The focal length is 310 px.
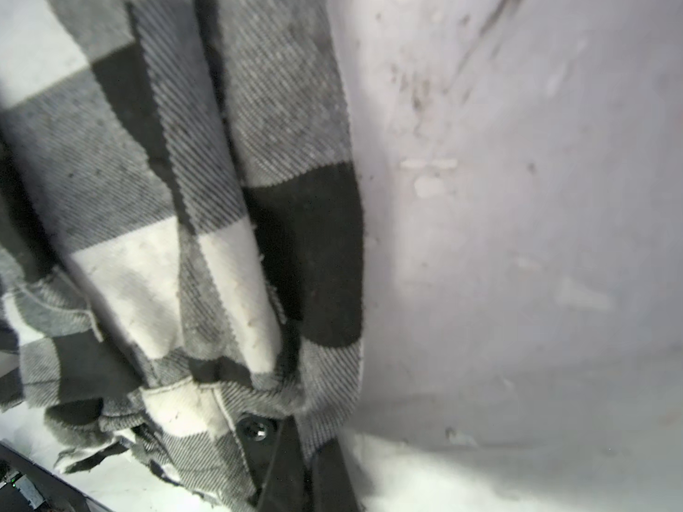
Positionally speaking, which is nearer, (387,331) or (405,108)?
(405,108)

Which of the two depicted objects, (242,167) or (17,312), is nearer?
(242,167)

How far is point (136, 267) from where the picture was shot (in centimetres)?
7.7

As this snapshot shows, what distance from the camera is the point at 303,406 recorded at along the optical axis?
80 millimetres

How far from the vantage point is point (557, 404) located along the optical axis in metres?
0.077

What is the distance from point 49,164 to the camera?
65 mm

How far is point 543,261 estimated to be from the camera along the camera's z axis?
0.222 feet

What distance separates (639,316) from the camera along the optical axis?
6.6 cm

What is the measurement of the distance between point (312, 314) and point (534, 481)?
2.79 inches

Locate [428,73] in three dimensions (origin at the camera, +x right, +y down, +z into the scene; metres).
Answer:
(0.016, -0.033, 0.062)

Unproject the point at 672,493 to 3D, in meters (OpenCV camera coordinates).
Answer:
(0.069, 0.047, 0.075)

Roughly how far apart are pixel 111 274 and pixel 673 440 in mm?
132

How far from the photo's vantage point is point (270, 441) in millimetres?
89

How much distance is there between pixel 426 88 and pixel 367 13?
18 mm

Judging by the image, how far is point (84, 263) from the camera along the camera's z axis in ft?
0.252

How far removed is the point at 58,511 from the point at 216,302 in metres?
0.390

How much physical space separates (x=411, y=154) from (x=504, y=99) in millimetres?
18

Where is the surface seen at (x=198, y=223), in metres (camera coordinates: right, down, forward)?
(-0.029, -0.006, 0.060)

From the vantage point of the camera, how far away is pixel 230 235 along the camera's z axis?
63mm

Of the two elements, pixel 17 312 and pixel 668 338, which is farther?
pixel 17 312

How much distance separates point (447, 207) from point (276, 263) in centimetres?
3.9
